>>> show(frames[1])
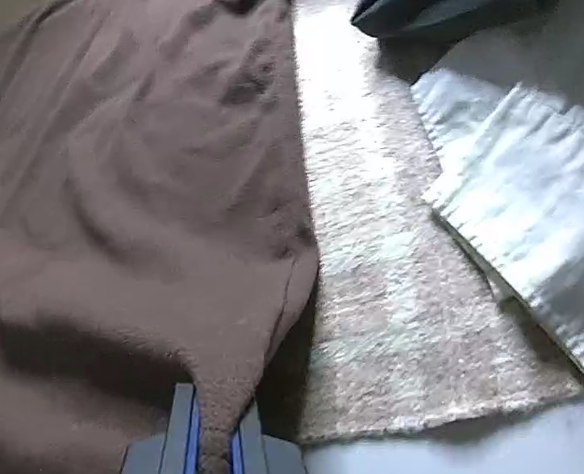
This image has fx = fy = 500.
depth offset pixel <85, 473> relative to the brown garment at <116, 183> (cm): -7.9
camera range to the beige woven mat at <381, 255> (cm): 19.8
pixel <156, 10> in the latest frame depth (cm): 32.3
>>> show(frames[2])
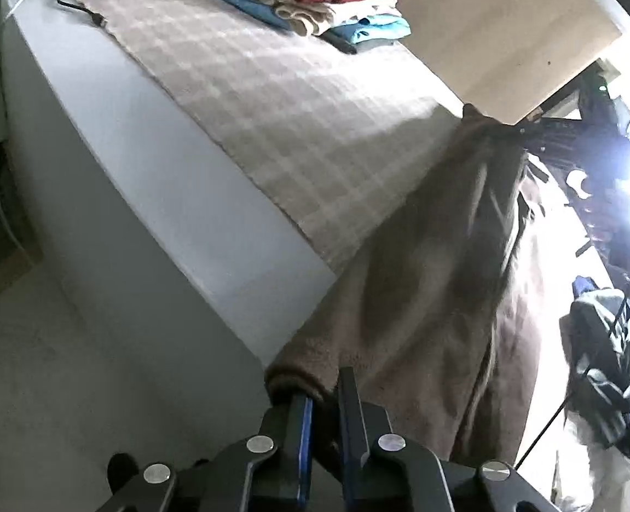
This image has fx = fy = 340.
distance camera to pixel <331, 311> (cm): 16.1
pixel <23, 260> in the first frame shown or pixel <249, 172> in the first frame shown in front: pixel <249, 172> in the first frame shown
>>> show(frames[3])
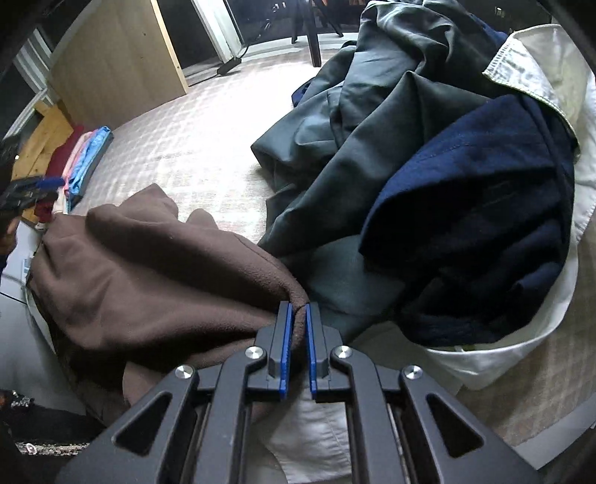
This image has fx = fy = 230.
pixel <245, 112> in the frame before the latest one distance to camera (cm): 23.6
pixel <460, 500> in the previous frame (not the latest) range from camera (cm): 5.6
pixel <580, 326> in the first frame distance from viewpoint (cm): 14.6
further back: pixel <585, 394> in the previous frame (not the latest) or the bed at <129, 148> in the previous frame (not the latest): pixel <585, 394> in the previous frame (not the latest)
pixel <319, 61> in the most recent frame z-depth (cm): 29.3
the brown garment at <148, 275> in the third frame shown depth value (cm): 14.1
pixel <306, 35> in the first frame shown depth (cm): 25.4
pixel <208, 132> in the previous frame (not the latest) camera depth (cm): 21.2
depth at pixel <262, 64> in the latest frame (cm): 33.4
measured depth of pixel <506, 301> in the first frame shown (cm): 17.0
